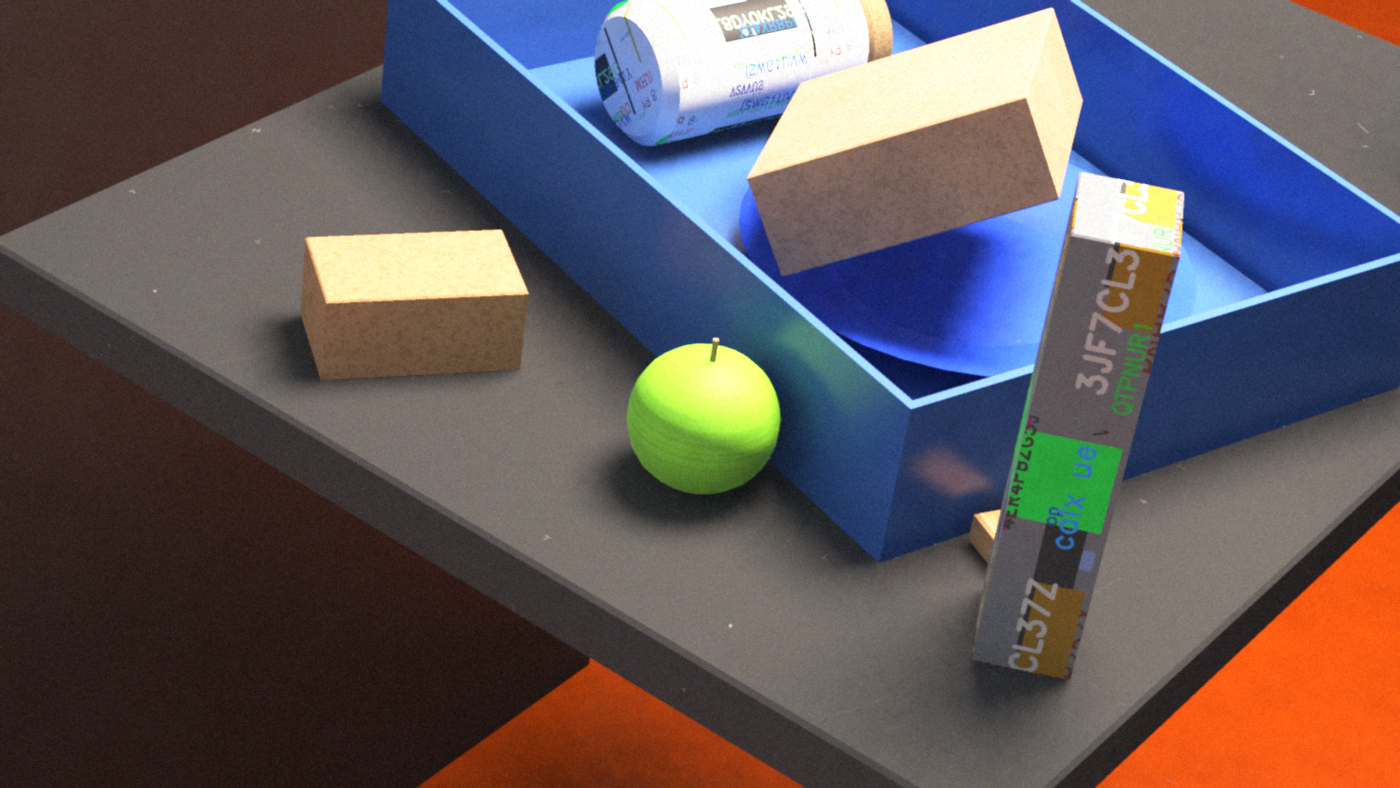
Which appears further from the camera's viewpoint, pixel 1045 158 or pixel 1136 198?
pixel 1045 158

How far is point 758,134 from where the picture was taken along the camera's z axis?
4.711 feet

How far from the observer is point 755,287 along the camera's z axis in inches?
46.93

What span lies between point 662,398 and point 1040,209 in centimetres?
30.8

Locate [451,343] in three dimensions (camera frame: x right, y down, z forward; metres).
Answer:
(-0.104, -0.021, 1.227)

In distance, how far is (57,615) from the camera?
1.679m

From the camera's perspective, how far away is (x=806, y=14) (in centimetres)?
141.1

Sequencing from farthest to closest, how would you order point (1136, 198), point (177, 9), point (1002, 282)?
point (177, 9), point (1002, 282), point (1136, 198)

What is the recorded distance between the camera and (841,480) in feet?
3.852

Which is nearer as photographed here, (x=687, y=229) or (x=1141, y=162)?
(x=687, y=229)

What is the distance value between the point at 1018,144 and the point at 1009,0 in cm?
28.2

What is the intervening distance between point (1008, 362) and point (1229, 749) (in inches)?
42.54

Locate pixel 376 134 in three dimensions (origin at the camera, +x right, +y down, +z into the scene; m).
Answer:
(-0.154, -0.123, 1.394)

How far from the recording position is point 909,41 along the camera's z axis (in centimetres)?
154.0

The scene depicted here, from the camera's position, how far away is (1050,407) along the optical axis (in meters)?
1.054

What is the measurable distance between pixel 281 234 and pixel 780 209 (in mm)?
231

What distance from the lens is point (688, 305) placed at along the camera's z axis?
1237mm
